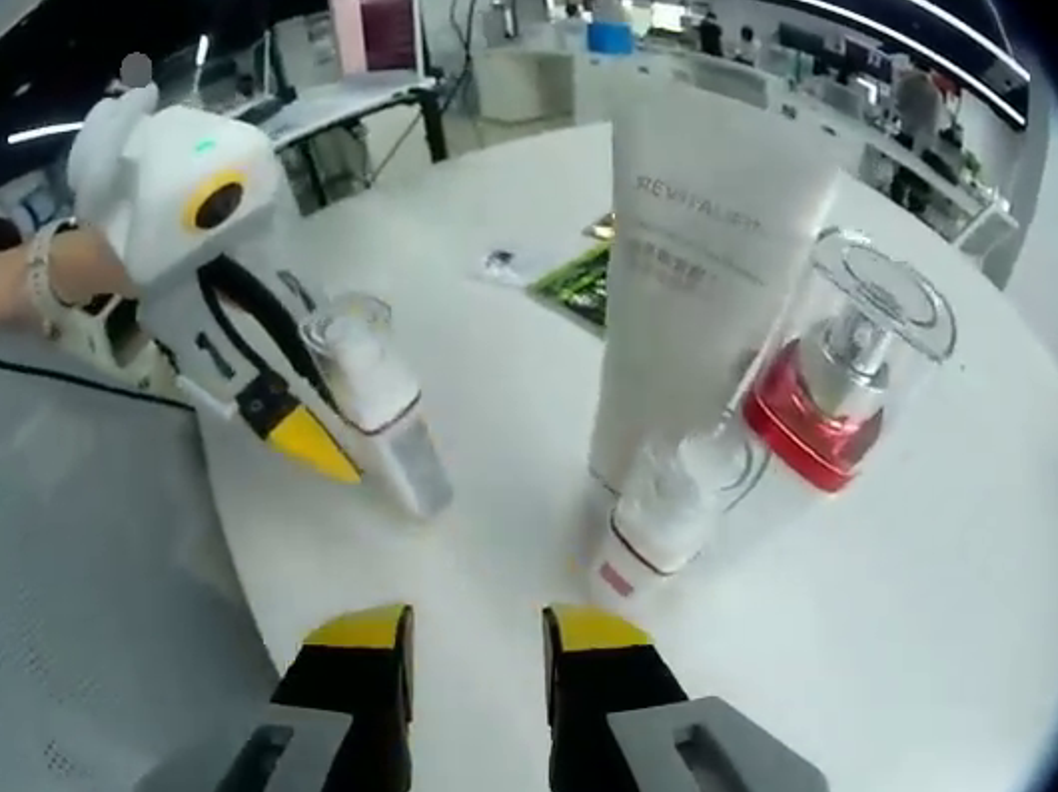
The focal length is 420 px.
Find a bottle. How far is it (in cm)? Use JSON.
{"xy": [374, 390], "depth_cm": 14.4}
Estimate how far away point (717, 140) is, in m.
0.07
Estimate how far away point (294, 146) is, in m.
0.41
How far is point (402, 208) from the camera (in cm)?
45.6
